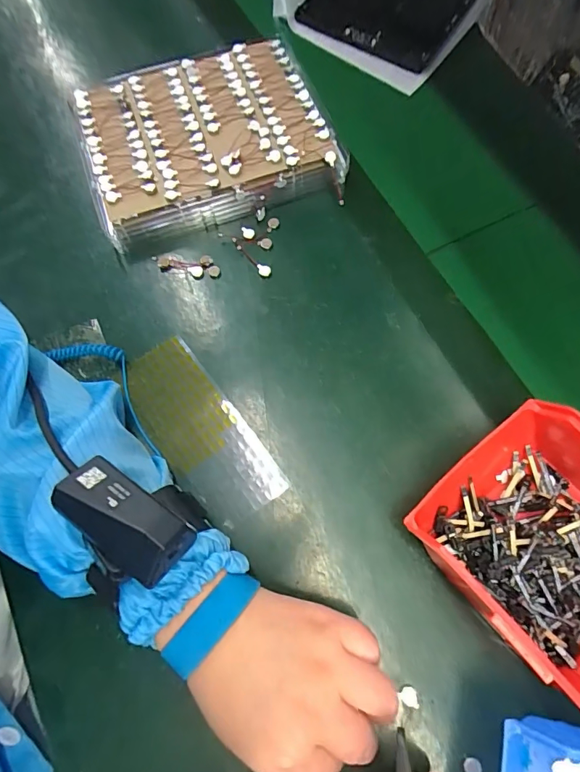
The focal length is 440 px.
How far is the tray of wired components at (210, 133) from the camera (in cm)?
40.3
